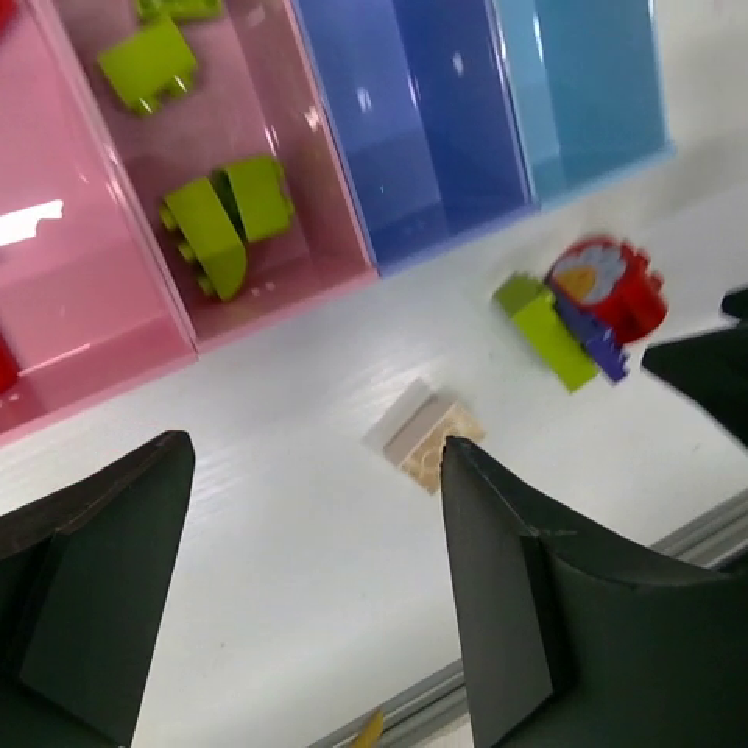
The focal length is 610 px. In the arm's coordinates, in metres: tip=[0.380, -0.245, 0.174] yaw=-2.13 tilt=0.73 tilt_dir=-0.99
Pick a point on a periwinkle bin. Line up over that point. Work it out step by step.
Periwinkle bin: at (412, 141)
Going straight down, the gripper lands at: (208, 342)
Gap right in the picture: about 0.100 m
Gap up in the picture: about 0.095 m
Picture right, in the arm's axes = (cos(yaw), sin(yaw)) = (cos(-2.13), sin(-2.13)) = (-0.531, -0.848)
Picture up, in the arm's axes = (-sin(yaw), cos(yaw)) = (0.848, -0.531)
Move = gap right * picture right + gap up * picture up = 0.100 * (-0.531, -0.848) + 0.095 * (0.848, -0.531) = (0.027, -0.135) m
Target = tip + move = (0.380, -0.245) + (0.027, -0.135) = (0.407, -0.380) m
Length of the move = sqrt(0.027^2 + (-0.135)^2) = 0.138 m
Lined up before the move (within 0.02 m)? 0.138 >= 0.02, so no
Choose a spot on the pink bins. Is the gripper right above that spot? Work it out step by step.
Pink bins: at (22, 421)
Going straight down, the gripper lands at: (208, 342)
Gap right in the picture: about -0.074 m
Gap up in the picture: about -0.012 m
Picture right, in the arm's axes = (cos(yaw), sin(yaw)) = (cos(-2.13), sin(-2.13)) = (-0.531, -0.848)
Picture up, in the arm's axes = (-sin(yaw), cos(yaw)) = (0.848, -0.531)
Move = gap right * picture right + gap up * picture up = -0.074 * (-0.531, -0.848) + (-0.012) * (0.848, -0.531) = (0.029, 0.069) m
Target = tip + move = (0.380, -0.245) + (0.029, 0.069) = (0.409, -0.176) m
Length of the move = sqrt(0.029^2 + 0.069^2) = 0.075 m
Lined up (within 0.02 m)? 0.075 >= 0.02, so no
